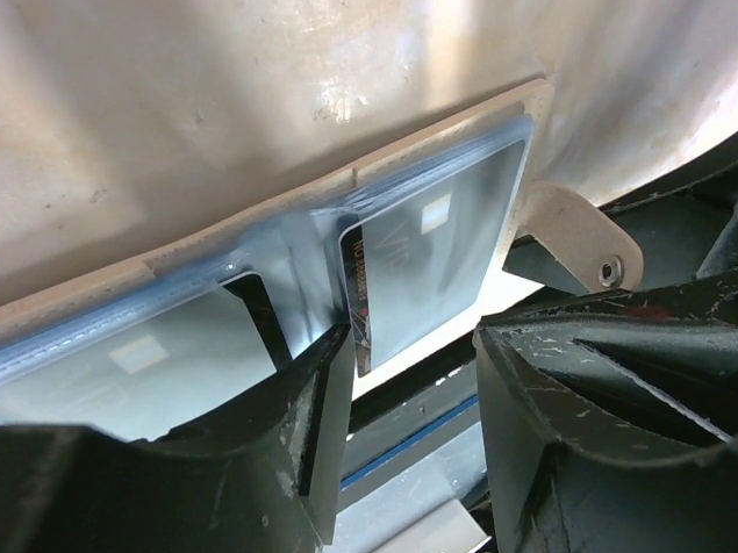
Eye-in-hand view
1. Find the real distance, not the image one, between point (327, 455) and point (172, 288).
That's roughly 4.6 cm.
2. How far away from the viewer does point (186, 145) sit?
9.0 cm.
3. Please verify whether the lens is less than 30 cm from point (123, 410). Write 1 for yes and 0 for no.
1
